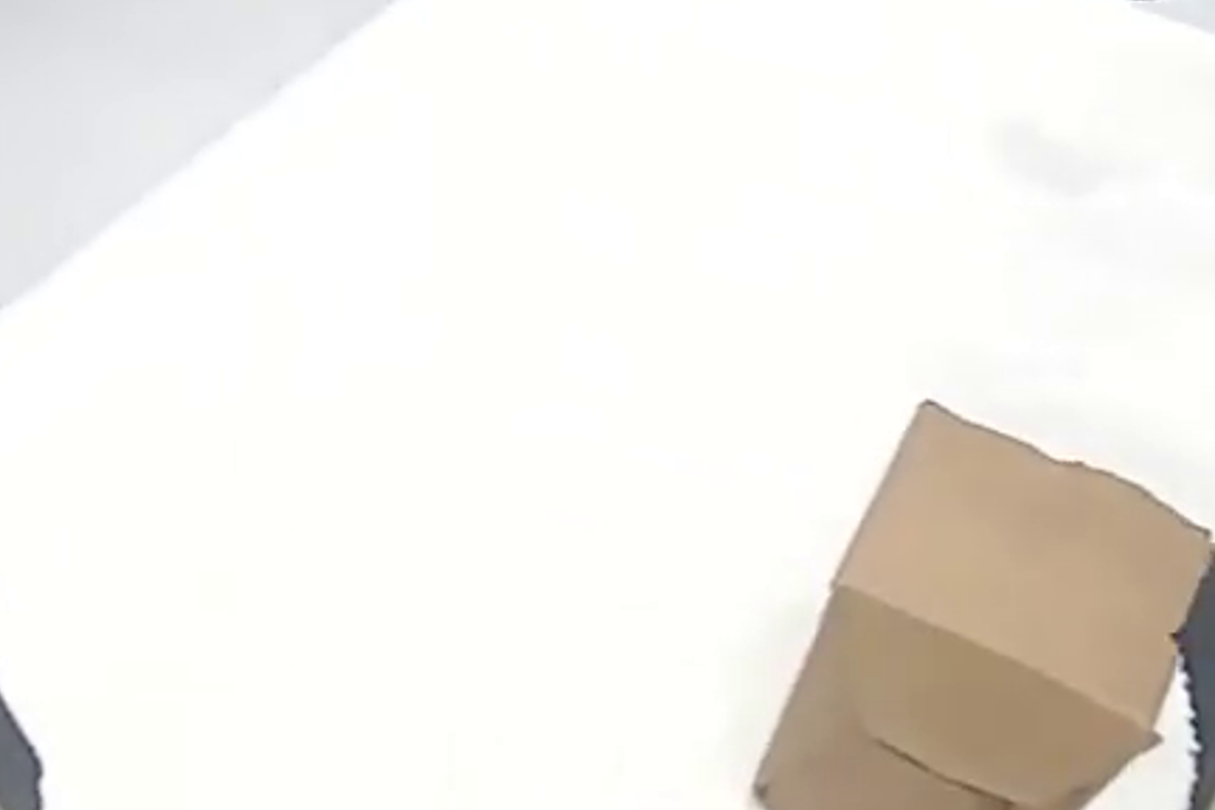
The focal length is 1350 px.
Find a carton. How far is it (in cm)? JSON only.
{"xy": [988, 653], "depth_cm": 28.9}
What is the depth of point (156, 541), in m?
0.388
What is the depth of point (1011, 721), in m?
0.296
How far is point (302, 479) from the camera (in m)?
0.414
